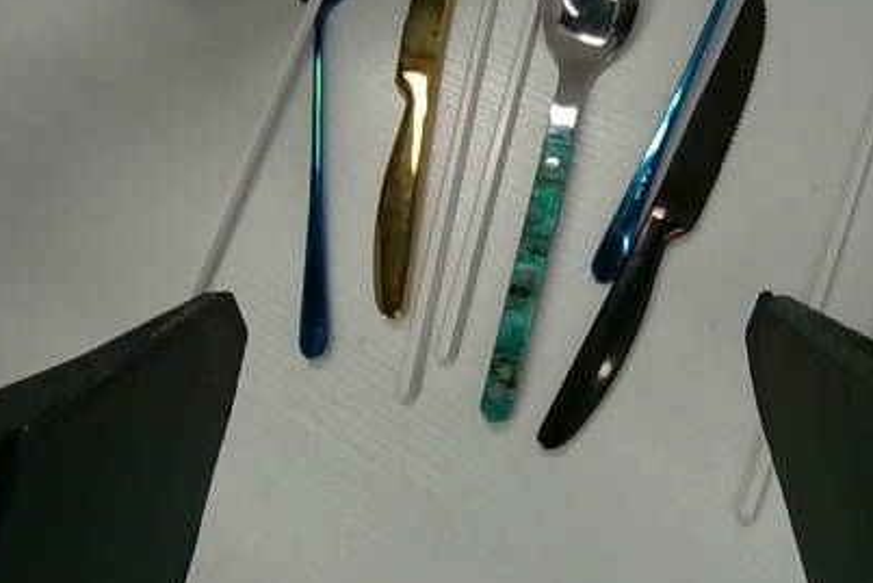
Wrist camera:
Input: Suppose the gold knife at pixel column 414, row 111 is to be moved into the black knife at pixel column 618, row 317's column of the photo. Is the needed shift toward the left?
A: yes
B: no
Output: B
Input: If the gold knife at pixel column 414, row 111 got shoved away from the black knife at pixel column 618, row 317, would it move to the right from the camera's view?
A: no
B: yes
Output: A
